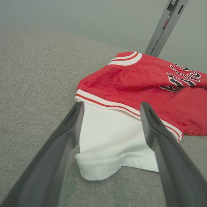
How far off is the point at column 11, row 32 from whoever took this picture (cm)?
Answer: 32
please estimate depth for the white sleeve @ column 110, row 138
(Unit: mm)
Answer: 173
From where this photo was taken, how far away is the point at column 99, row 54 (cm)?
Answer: 32
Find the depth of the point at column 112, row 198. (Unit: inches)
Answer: 6
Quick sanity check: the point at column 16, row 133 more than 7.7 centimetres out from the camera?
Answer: yes
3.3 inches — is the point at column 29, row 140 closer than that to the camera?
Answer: no
